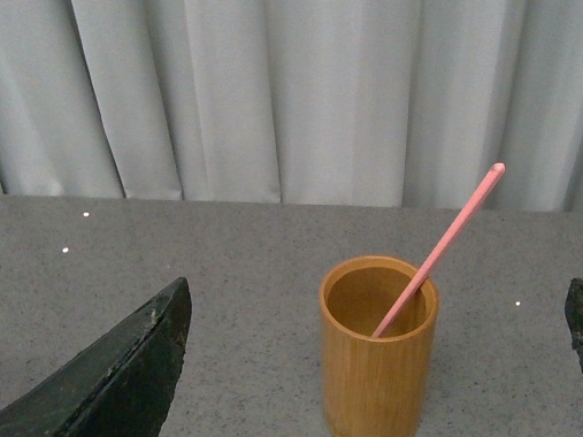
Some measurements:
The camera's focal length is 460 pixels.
how far left right up down to get on the holder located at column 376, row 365
1) 20 mm to the right and 171 mm down
2) 20 mm to the right and 171 mm up
Answer: 1
Tell me the distance from the viewpoint to the holder.
1) 151 mm
2) 287 mm
Answer: 2
